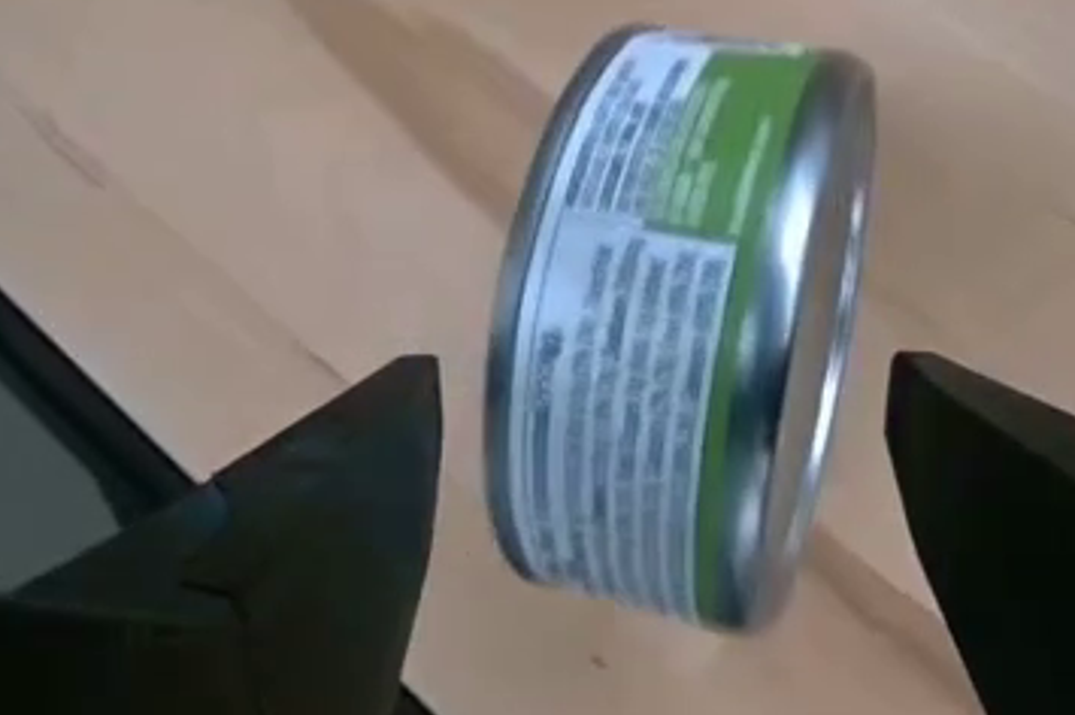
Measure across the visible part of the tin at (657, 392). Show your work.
Physical size ≈ 7.1 cm
Edge pixels: (617, 598), (728, 40)
Size in the image = sqrt((728 - 617)^2 + (598 - 40)^2) = 569 px
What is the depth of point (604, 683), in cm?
20.8
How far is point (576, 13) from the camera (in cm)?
20.1
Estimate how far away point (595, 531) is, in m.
0.11
